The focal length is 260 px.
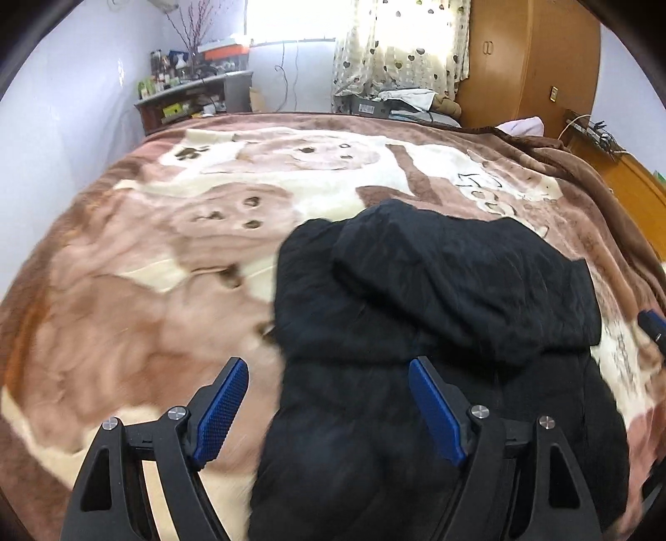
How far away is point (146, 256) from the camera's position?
332 millimetres

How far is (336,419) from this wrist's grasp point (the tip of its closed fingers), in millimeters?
104

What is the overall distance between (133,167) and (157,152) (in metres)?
0.118

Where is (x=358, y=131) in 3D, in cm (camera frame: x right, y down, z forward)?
(9.1, -55.0, 76.6)

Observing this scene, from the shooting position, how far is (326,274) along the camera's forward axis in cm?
26.6

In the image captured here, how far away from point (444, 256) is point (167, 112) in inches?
75.78

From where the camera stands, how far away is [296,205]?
1.429 ft

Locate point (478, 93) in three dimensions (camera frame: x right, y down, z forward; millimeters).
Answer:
(888, -1182, 1009)

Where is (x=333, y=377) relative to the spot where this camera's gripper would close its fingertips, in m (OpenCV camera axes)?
(0.001, 0.046, 0.096)

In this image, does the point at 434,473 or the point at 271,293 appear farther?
the point at 271,293

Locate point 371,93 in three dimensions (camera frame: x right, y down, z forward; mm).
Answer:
(268, -1326, 1344)

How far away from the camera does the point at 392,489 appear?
0.158 metres

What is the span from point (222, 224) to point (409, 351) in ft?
1.111

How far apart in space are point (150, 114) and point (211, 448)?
2.074 metres

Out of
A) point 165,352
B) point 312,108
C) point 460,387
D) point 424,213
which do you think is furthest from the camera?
point 312,108

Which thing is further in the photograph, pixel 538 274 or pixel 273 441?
pixel 538 274

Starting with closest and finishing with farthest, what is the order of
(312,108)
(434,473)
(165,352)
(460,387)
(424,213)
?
(434,473) → (460,387) → (165,352) → (424,213) → (312,108)

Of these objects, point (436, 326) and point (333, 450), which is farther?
point (436, 326)

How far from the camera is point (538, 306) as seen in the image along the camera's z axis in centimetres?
21.4

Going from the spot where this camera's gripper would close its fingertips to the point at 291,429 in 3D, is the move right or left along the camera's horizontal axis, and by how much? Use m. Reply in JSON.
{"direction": "left", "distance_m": 0.034}

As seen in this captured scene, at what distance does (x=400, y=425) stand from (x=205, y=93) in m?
1.928

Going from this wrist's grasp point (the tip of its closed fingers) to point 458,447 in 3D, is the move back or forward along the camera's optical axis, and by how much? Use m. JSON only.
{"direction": "back", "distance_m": 0.073}

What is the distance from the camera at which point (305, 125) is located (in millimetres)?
786

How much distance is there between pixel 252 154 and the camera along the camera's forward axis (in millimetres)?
602

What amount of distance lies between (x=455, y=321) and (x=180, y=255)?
0.375 meters

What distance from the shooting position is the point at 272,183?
48.8 centimetres

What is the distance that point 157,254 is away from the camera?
33.9 centimetres
